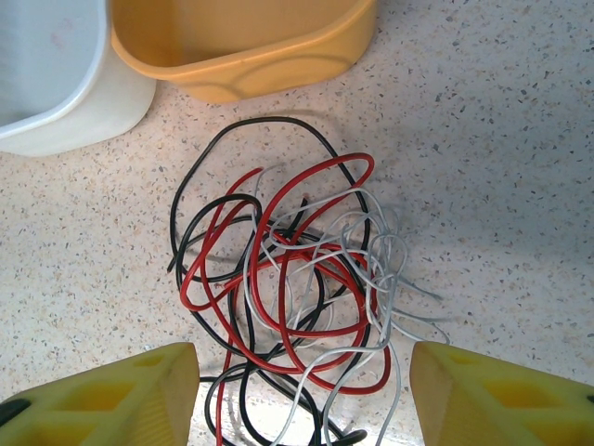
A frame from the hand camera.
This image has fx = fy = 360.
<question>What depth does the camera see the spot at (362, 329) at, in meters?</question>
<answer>0.209</answer>
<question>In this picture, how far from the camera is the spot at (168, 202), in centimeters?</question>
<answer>26.0</answer>
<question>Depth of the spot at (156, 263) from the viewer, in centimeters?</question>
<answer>25.7</answer>
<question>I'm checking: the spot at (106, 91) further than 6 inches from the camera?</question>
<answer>yep</answer>
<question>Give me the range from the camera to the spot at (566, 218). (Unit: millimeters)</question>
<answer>200</answer>
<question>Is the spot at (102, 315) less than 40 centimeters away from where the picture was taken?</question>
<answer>yep</answer>
